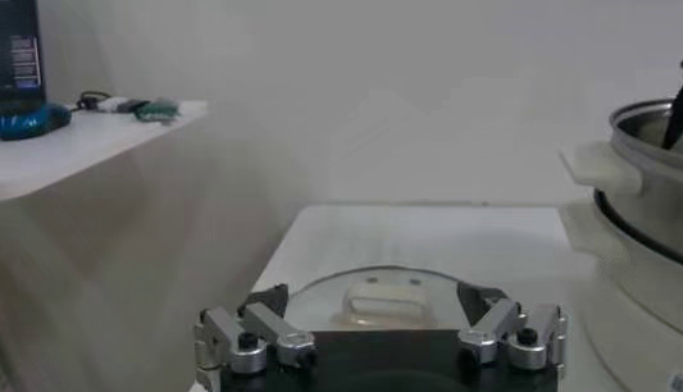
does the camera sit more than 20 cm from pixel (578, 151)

yep

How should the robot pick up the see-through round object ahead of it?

It should grip the handle on top gently and lift straight up, since the clear part may be breakable.

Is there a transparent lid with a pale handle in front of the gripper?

Yes, a clear lid with a pale handle lies in front of the gripper.

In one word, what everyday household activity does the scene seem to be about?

Cooking

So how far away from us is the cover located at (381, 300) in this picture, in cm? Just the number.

39.8

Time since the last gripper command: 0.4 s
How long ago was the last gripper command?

0.4 seconds ago

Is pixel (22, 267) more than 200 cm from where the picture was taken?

nope

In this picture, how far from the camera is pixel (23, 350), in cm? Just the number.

107.6

